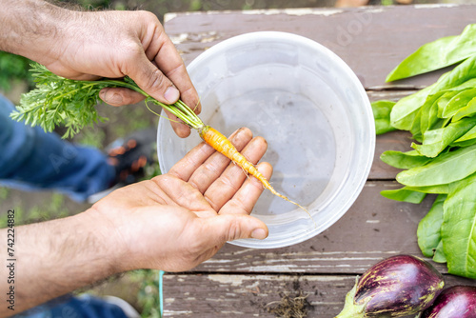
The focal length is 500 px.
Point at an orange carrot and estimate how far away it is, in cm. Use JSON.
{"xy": [238, 158], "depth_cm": 53.1}
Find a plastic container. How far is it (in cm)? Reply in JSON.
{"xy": [289, 125], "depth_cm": 58.9}
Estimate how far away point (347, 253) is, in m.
0.535
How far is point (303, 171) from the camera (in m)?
0.578
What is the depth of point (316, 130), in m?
0.582
